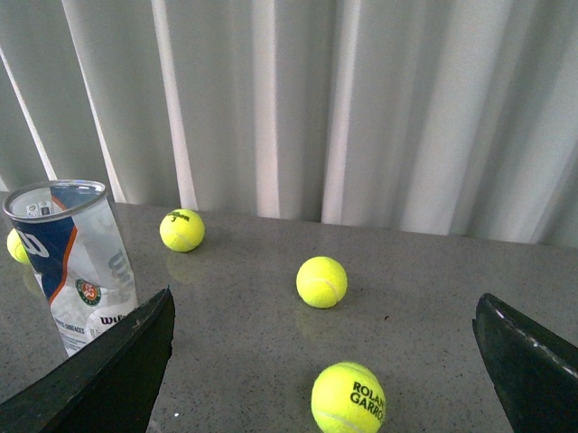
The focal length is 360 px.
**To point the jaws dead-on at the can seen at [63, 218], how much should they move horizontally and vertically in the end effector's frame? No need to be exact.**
16 cm left, 5 cm down

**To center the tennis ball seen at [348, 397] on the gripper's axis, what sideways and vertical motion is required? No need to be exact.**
4 cm right, 21 cm down

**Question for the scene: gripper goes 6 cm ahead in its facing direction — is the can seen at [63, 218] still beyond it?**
yes

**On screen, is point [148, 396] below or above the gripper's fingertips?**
below

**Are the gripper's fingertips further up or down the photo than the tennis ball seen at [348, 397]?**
up

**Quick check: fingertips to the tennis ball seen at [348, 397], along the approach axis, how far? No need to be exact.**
11 cm

